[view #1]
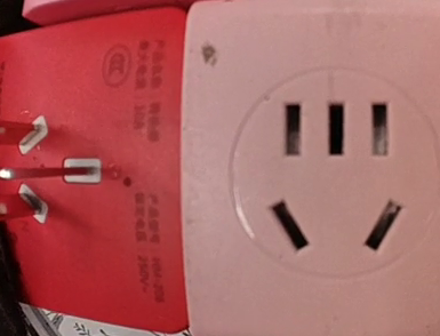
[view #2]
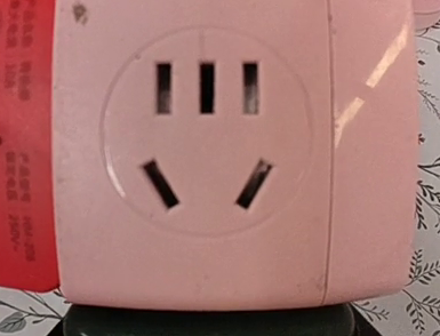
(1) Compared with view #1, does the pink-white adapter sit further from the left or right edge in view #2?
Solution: Right.
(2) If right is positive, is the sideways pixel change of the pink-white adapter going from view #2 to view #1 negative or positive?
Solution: Positive.
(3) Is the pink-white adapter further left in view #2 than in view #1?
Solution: Yes.
